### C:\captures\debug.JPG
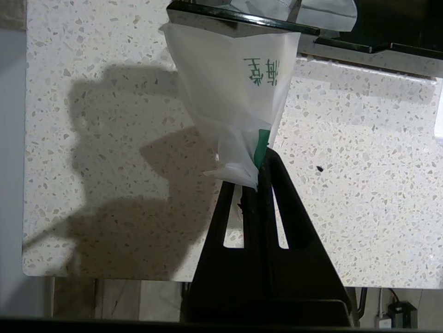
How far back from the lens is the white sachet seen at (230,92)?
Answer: 3.9 inches.
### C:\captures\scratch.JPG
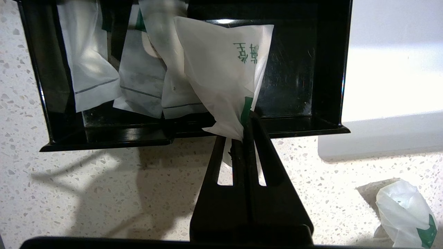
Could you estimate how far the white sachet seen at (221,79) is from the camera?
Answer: 4.2 inches.
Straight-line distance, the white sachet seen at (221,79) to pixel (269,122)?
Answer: 3.5 inches.
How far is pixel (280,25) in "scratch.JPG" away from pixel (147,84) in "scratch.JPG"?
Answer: 4.6 inches.
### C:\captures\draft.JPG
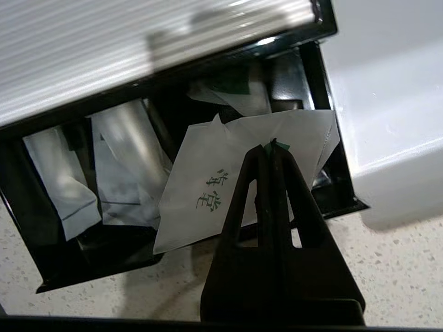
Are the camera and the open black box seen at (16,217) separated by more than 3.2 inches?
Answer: Yes.
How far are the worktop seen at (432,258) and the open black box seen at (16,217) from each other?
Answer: 11.6 inches.
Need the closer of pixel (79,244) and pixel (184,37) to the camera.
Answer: Pixel (184,37).
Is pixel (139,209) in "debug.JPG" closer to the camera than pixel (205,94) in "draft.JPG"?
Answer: No.
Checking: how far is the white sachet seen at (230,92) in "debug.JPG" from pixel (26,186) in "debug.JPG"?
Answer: 7.6 inches.
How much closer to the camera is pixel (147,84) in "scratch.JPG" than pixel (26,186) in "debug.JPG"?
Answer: 1.7 inches.
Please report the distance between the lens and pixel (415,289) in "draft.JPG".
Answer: 8.9 inches.
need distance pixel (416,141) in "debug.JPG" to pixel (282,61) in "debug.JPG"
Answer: 7.7 inches.
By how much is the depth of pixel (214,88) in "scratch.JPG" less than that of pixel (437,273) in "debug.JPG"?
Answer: 6.3 inches.
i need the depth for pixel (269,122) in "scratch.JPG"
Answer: 7.3 inches.
